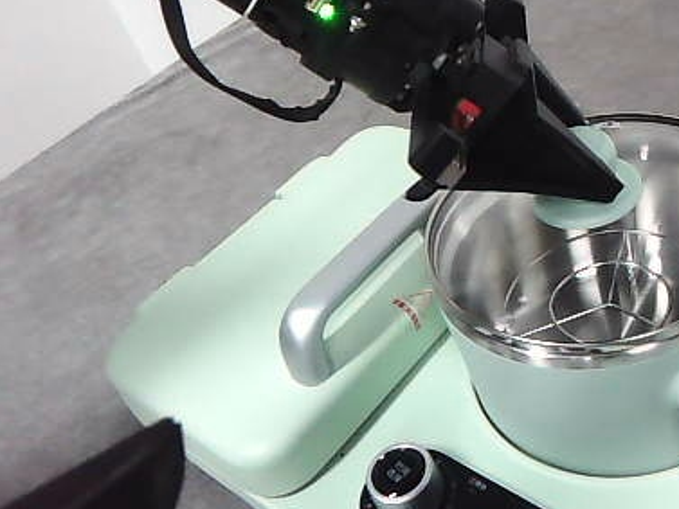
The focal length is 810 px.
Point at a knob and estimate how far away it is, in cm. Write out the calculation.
Location: (404, 479)
Edges: (374, 501), (438, 469)
Size in pixels = sqrt((438 - 374)^2 + (501 - 469)^2) = 72 px
Real size ≈ 3.2 cm
Distance = focal length * real size / size in pixels = 810 * 3.2 / 72 = 36.0 cm
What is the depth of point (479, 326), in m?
0.339
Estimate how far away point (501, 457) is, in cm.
39.4
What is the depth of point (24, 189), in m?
0.834
